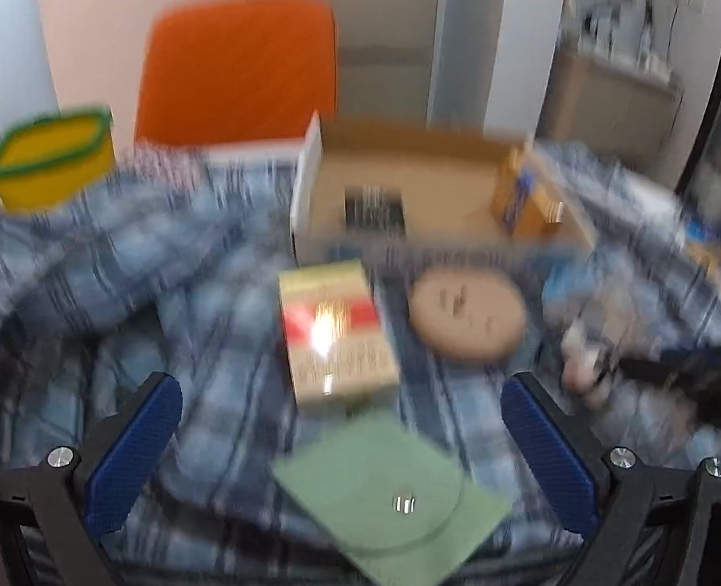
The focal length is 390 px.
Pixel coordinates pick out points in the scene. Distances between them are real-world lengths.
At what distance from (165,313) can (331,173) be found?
227 millimetres

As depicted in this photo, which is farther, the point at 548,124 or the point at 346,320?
the point at 548,124

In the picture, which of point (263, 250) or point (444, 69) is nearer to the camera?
point (263, 250)

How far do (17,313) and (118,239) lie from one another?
4.63 inches

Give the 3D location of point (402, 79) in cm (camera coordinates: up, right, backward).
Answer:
(60.7, 12.6, -97.3)

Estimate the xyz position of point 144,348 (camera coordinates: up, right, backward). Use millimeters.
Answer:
(-39, -144, -228)

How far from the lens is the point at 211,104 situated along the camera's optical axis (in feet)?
1.814

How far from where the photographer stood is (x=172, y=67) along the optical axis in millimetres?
516

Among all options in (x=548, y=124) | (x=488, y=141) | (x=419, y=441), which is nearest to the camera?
(x=419, y=441)

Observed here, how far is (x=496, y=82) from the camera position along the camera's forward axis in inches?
42.99

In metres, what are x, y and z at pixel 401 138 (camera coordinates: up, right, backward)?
(0.166, 0.045, -0.390)

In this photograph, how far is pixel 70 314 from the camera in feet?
0.522

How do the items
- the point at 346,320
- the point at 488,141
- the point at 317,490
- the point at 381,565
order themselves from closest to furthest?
the point at 381,565 < the point at 317,490 < the point at 346,320 < the point at 488,141

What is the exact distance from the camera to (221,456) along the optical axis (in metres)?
0.184

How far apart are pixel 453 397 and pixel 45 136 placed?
459mm

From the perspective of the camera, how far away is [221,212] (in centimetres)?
32.4

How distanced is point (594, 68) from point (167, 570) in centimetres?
162.4

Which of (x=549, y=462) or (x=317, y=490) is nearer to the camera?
(x=549, y=462)

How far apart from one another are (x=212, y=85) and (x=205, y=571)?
64.4cm

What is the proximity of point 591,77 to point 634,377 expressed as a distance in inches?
55.88

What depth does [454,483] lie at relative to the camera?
0.534ft

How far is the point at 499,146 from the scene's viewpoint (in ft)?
1.285

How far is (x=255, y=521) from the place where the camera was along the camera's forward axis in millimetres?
142
